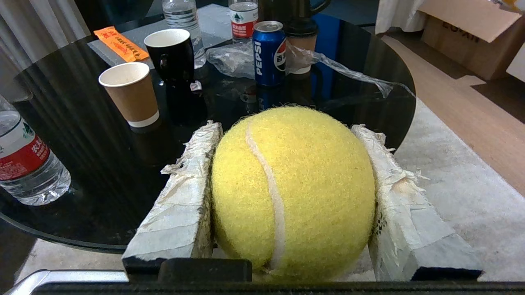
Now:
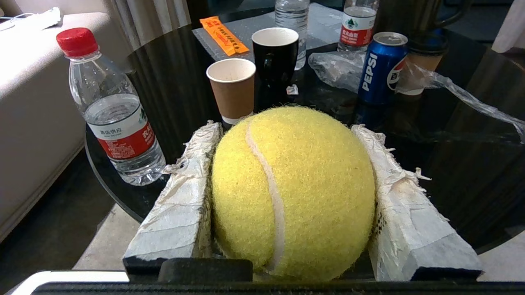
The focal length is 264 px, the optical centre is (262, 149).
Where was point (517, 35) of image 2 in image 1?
[391, 17]
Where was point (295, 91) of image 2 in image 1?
[198, 87]
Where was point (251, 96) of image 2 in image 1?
[152, 97]
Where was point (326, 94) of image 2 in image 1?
[229, 85]
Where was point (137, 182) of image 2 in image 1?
[41, 201]
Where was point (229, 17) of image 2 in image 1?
[126, 26]
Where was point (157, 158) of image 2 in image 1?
[59, 171]
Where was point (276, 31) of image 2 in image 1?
[167, 32]
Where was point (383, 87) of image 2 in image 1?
[273, 70]
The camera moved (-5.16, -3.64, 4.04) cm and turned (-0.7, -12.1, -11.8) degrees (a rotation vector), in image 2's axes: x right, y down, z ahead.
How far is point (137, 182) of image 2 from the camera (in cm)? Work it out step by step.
In image 1: (41, 201)
Lens distortion: small
Corrected for the turn = (41, 201) rotated by (0.7, 12.1, 11.8) degrees = (118, 156)
Disparity in y = 156 − 182 = -26 px
Pixels from centre = 156 − 149 = 7 px
Depth = (focal length × move down − pixels from centre × move ahead) ÷ disparity = (264 × (-3.64) − 7 × 4.04) ÷ (-26) = (-960.96 − 28.28) ÷ (-26) = -989.24 ÷ (-26) = 38.0 cm
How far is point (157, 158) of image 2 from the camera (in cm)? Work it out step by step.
In image 1: (59, 171)
Lens distortion: small
Corrected for the turn = (59, 171) rotated by (0.7, 12.1, 11.8) degrees = (136, 134)
Disparity in y = 134 − 158 = -24 px
Pixels from centre = 134 − 149 = -15 px
Depth = (focal length × move down − pixels from centre × move ahead) ÷ disparity = (264 × (-3.64) − (-15) × 4.04) ÷ (-24) = (-960.96 − (-60.6)) ÷ (-24) = -900.36 ÷ (-24) = 37.5 cm
